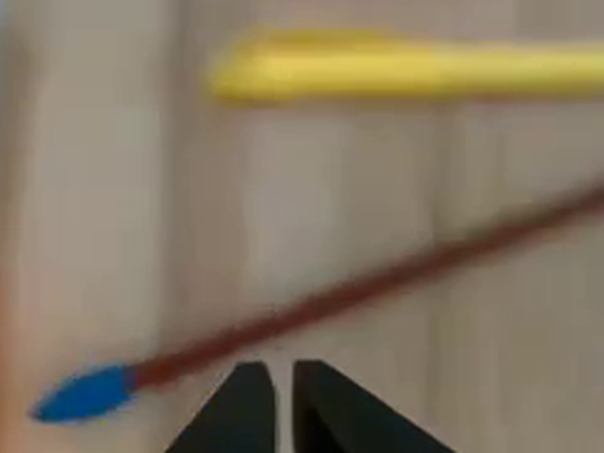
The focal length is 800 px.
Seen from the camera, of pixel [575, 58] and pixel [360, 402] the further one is pixel [575, 58].
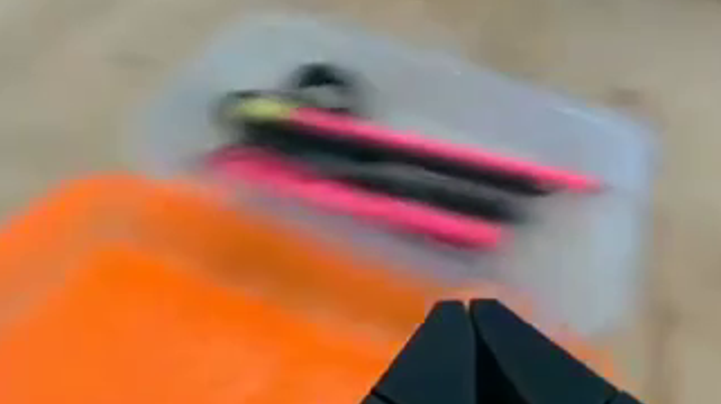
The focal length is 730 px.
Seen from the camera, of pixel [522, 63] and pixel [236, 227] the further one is pixel [522, 63].
